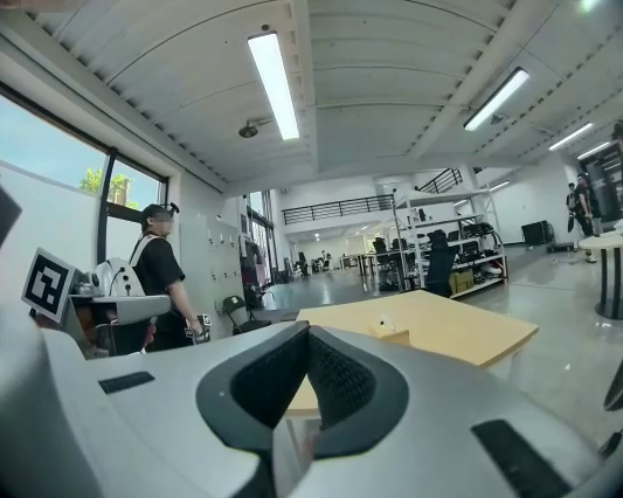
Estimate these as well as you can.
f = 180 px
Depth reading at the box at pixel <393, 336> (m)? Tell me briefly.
Maybe 0.56 m.
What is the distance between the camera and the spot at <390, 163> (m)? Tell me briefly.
Around 3.00 m.
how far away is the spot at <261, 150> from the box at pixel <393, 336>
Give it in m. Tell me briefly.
Straight line: 2.75 m.
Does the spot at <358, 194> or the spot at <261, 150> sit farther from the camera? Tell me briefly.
Probably the spot at <358, 194>.
